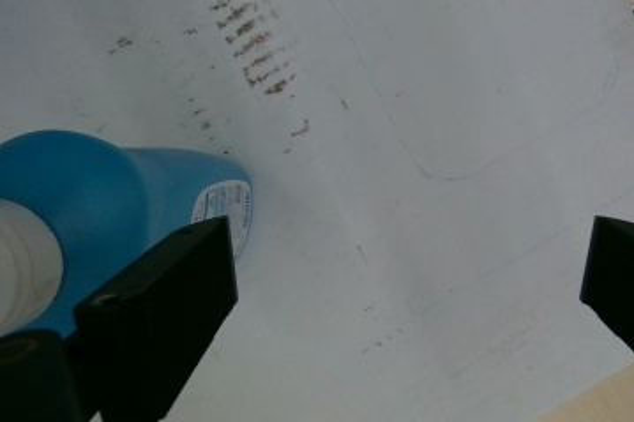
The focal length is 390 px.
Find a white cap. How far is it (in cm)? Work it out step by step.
Pixel: (29, 246)
Endpoints: (31, 212), (31, 320)
Size in the image = 320 - 212 = 108 px
Actual size ~ 2.5 cm
Distance = focal length * actual size / size in the image = 390 * 2.5 / 108 = 9.0 cm
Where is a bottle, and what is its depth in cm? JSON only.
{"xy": [98, 196], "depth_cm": 10.4}
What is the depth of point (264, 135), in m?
0.266
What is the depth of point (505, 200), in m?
0.284
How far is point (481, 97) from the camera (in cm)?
27.8
